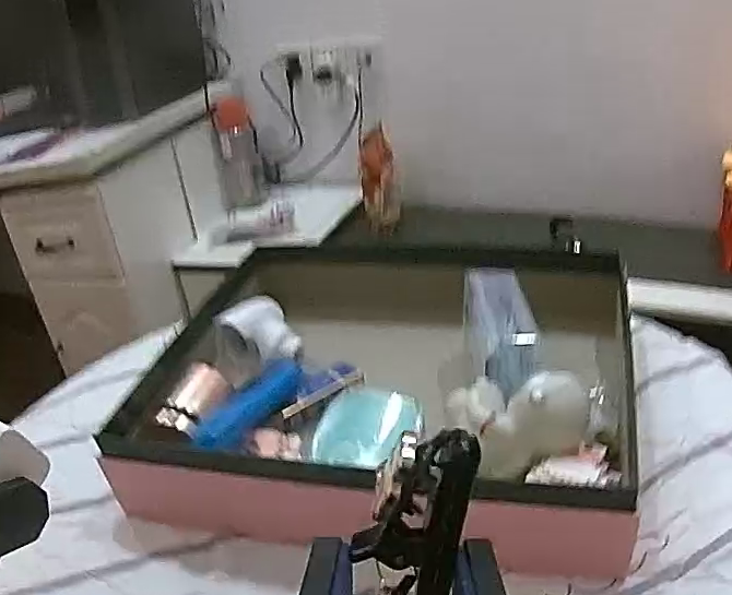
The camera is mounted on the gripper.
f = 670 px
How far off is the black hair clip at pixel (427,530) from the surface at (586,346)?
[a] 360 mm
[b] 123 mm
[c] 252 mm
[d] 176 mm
[a]
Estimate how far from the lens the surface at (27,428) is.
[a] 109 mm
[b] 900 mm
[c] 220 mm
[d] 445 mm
[d]
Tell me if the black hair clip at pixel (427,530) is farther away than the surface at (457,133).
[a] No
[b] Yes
[a]
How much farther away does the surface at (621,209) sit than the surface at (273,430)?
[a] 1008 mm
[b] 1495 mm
[a]
